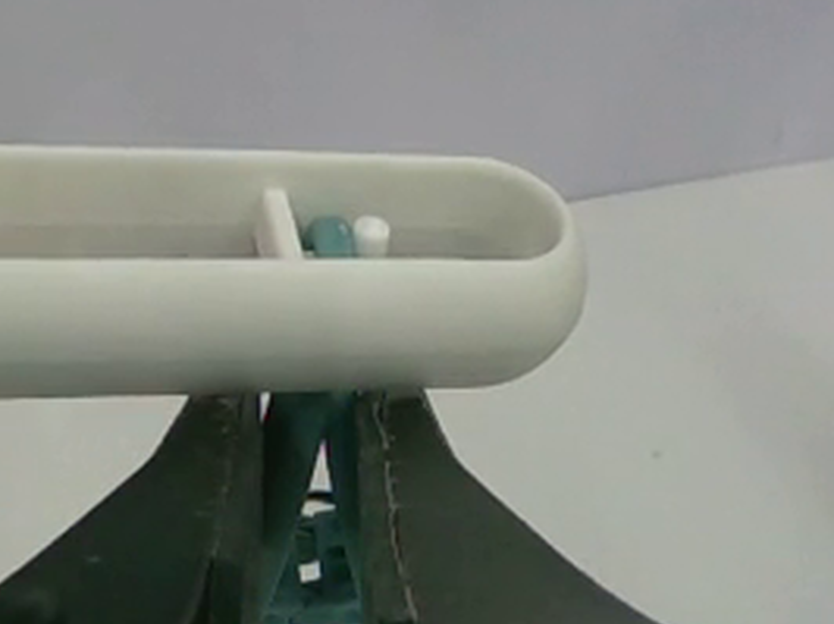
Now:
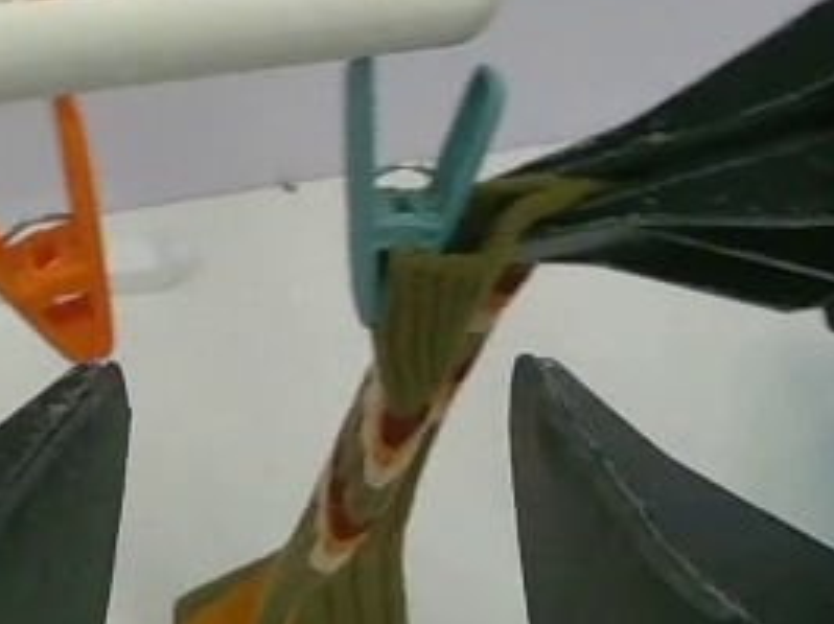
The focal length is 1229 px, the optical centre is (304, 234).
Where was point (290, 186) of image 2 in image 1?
hidden
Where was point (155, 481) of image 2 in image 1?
hidden
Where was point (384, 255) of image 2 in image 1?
moved
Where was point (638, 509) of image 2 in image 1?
on the gripper
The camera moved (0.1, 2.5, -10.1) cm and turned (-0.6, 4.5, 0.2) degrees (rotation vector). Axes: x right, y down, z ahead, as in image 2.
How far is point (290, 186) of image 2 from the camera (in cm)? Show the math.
Same point in image 1: hidden, so can't triangulate
Depth by eye ≈ 84.1 cm
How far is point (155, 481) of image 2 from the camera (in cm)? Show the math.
Same point in image 1: hidden, so can't triangulate
Depth by eye ≈ 64.4 cm
